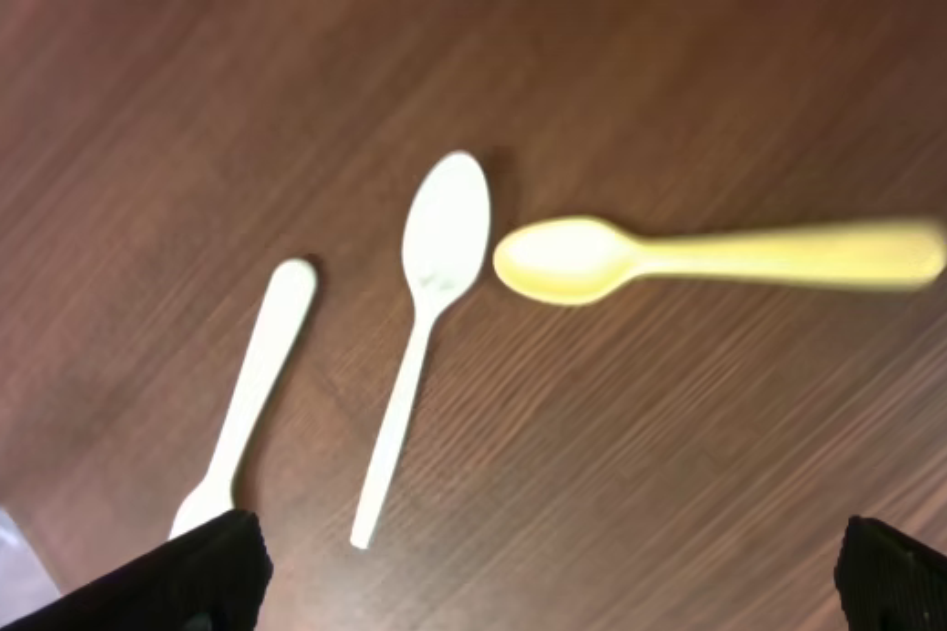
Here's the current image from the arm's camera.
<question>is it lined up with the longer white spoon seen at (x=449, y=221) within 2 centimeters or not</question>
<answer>No.</answer>
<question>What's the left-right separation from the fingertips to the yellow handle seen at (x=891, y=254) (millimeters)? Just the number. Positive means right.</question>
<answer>121</answer>
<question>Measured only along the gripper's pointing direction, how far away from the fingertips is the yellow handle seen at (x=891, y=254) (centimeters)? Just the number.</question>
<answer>13.1</answer>
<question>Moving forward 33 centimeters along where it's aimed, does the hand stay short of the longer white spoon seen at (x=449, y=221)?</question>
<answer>No.</answer>
